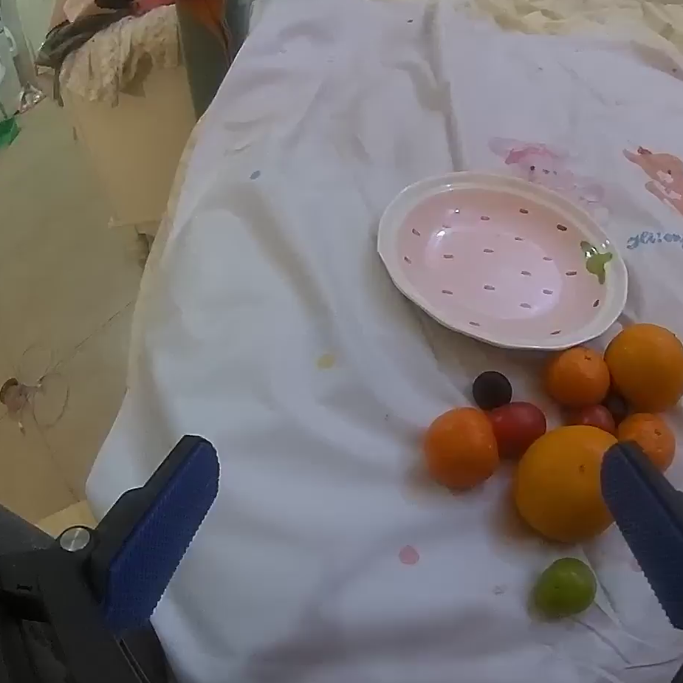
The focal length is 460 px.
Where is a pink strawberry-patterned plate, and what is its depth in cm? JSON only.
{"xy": [501, 260], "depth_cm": 36.7}
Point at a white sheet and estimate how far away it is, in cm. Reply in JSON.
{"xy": [317, 653], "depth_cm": 15.8}
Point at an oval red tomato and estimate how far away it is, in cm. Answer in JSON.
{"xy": [596, 413], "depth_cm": 25.6}
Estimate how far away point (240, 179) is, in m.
0.35
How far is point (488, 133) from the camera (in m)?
0.48
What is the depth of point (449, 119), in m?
0.47
